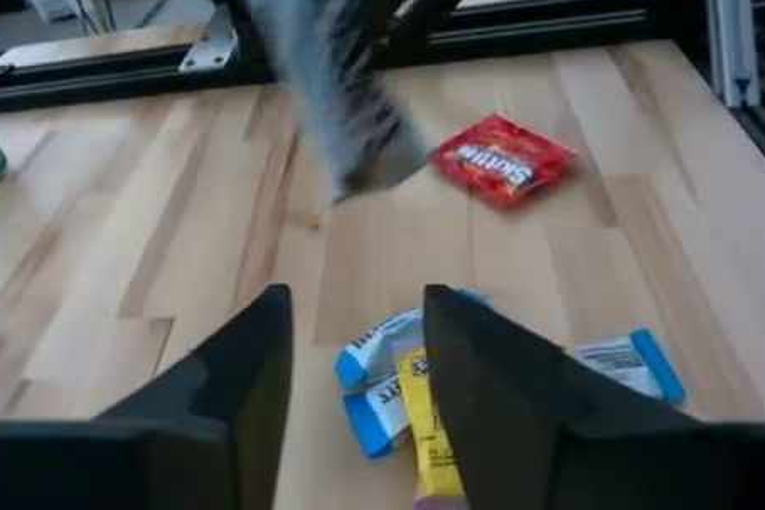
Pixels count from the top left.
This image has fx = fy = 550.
Question: If this image loads line by line from the top down, which of the red candy packet seen at x=497, y=159 or the yellow packet seen at x=437, y=470 appears on screen first?
Answer: The red candy packet

Question: If a flash went off at the camera, which object would its light reach last, the red candy packet seen at x=497, y=159 or the yellow packet seen at x=437, y=470?
Answer: The red candy packet

Question: At a constant speed, which of the yellow packet seen at x=437, y=470 or the red candy packet seen at x=497, y=159 would the camera reach sooner if heading straight for it?
Answer: The yellow packet

Question: In a top-to-bottom list of what's in the photo, would the yellow packet seen at x=437, y=470 be placed after the red candy packet seen at x=497, y=159?
Answer: Yes

